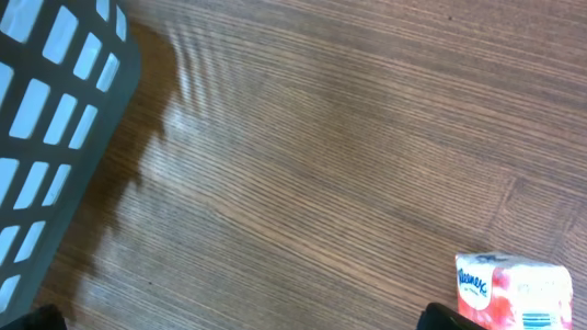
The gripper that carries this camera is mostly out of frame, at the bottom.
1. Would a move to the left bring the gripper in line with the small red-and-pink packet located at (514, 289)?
no
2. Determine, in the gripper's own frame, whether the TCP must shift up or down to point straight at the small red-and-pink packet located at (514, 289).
down
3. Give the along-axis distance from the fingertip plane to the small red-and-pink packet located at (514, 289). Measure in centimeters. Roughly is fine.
~6cm
